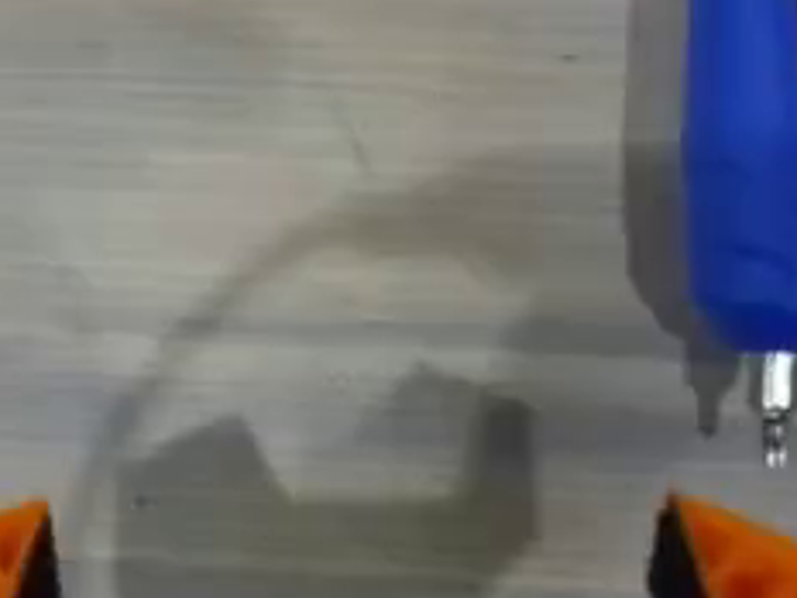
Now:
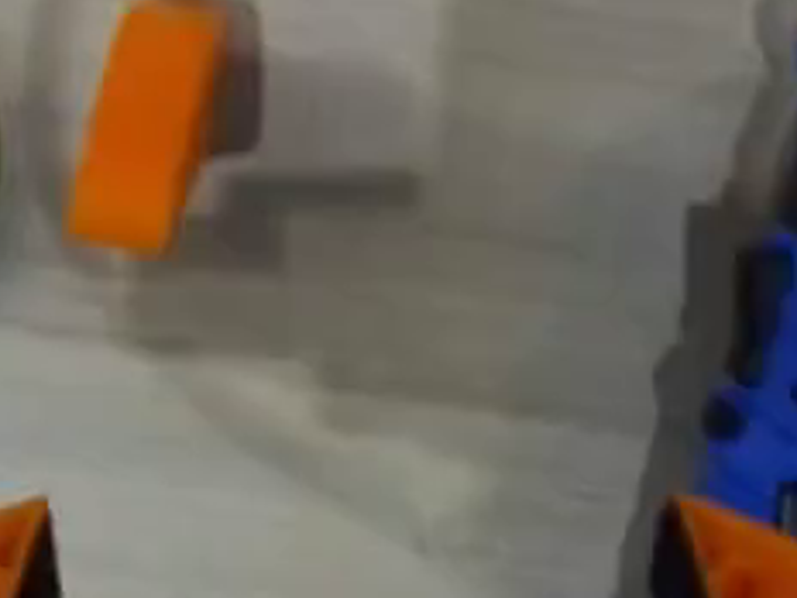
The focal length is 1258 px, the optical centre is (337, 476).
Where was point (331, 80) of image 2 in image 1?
out of view
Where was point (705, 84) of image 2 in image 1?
out of view
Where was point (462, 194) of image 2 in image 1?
out of view
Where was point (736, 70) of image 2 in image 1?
out of view
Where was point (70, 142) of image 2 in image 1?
out of view
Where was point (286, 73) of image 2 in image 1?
out of view
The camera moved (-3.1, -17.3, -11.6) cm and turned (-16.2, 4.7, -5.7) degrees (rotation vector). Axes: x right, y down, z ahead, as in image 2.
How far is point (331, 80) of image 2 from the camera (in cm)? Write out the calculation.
Same point in image 1: out of view, so can't triangulate
Estimated depth ≈ 31.7 cm
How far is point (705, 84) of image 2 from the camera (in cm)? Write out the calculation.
Same point in image 1: out of view, so can't triangulate
Estimated depth ≈ 31.9 cm
